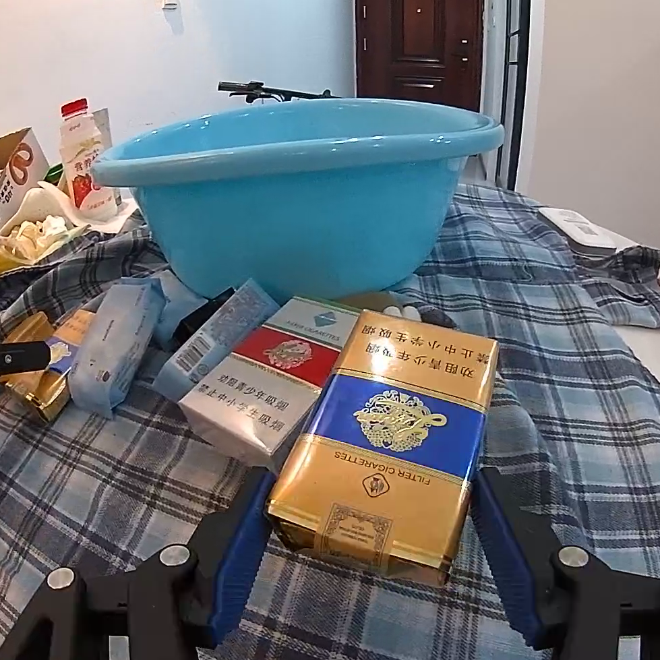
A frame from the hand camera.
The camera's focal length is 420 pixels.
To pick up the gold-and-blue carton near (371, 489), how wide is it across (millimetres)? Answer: A gripper closing on the gold-and-blue carton near (371, 489) needs an opening of about 50 mm.
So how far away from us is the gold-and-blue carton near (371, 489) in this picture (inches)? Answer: From where the picture was taken, the gold-and-blue carton near (371, 489) is about 4.2 in away.
